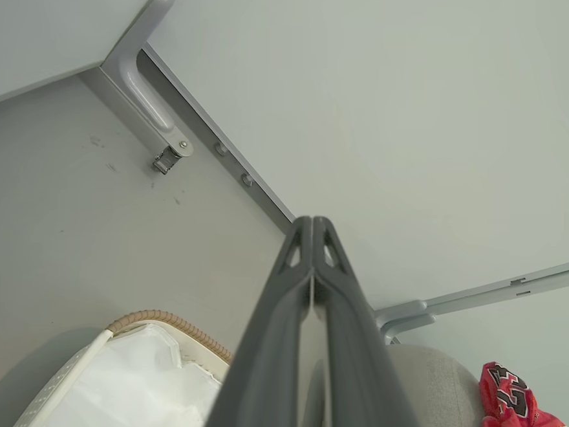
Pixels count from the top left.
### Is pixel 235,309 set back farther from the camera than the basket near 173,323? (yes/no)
yes

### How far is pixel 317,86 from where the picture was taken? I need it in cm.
60.1 cm

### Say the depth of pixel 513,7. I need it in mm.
439 mm

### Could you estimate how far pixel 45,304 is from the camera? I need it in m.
0.430 m

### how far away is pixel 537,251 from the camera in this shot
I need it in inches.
27.6 in

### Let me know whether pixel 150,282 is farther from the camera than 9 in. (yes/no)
yes

